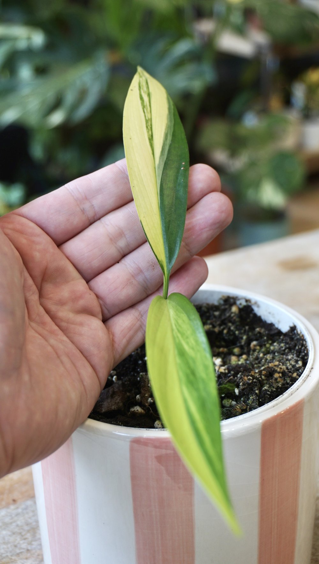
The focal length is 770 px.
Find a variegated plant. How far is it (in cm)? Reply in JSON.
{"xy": [174, 311], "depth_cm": 36.3}
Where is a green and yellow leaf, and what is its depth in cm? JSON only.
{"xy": [188, 391], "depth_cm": 31.2}
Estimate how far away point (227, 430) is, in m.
0.339
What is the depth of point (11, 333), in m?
0.350
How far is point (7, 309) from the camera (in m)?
0.355
